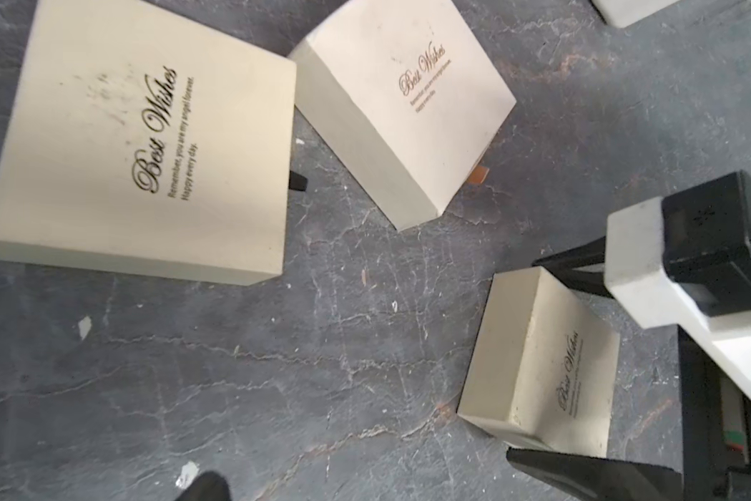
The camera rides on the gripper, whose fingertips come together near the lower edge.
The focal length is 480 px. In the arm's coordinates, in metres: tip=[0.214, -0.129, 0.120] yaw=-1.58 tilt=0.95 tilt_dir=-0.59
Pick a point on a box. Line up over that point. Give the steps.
Box: at (146, 155)
Spot straight below the gripper: (233, 440)
Gap right in the image ≈ -0.046 m
Gap up in the image ≈ 0.083 m
Image right, in the arm's axes = (cos(yaw), sin(yaw)) = (cos(-1.58), sin(-1.58)) = (-0.009, -1.000)
Image up, in the arm's axes = (-sin(yaw), cos(yaw)) = (1.000, -0.009)
Move = gap right × image right + gap up × image up = -0.046 × (-0.009, -1.000) + 0.083 × (1.000, -0.009) = (0.083, 0.045) m
New position = tip + move = (0.214, -0.129) + (0.083, 0.045) = (0.297, -0.084) m
Length of the move = √(0.083² + 0.045²) = 0.094 m
Lined up before moving (within 0.02 m)? 0.094 ≥ 0.02, so no
